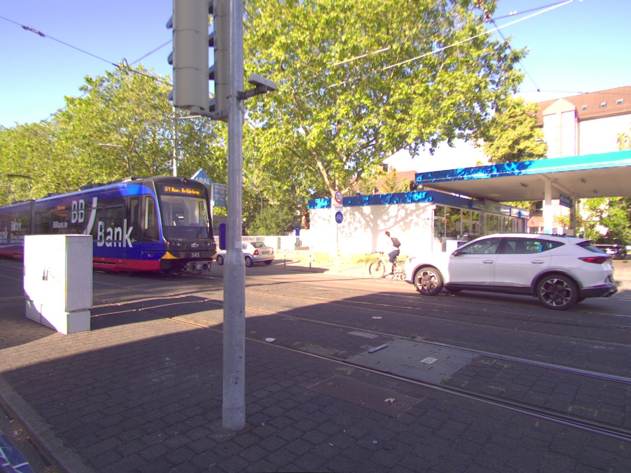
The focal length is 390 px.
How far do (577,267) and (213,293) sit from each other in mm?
7690

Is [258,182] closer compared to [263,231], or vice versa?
[263,231]

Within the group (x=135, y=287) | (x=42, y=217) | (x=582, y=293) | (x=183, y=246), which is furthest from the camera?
(x=42, y=217)

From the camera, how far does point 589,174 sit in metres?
21.4

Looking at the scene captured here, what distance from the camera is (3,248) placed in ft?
76.8

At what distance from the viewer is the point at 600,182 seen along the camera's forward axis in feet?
79.8

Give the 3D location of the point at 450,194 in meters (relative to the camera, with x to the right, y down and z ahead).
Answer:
(8.77, -2.64, 25.95)

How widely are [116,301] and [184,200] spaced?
6447mm

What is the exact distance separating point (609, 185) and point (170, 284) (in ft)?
89.2

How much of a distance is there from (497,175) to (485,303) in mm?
14977

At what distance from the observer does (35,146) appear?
36.9 m

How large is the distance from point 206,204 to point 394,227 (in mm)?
14513

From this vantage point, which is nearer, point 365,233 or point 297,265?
point 297,265

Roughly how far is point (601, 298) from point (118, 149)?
34043 mm

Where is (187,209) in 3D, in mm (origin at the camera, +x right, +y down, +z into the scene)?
(-4890, -1011, 14890)

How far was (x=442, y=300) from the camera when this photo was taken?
879cm

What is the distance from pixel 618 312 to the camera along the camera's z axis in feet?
24.8

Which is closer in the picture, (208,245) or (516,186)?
(208,245)

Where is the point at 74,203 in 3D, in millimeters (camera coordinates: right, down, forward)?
(-10125, -1362, 16121)

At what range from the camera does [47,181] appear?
38.7 meters

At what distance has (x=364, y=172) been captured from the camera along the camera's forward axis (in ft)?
70.6

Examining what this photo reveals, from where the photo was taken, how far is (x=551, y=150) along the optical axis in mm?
51965

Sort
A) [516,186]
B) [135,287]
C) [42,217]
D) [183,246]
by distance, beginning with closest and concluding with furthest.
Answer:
1. [135,287]
2. [183,246]
3. [42,217]
4. [516,186]
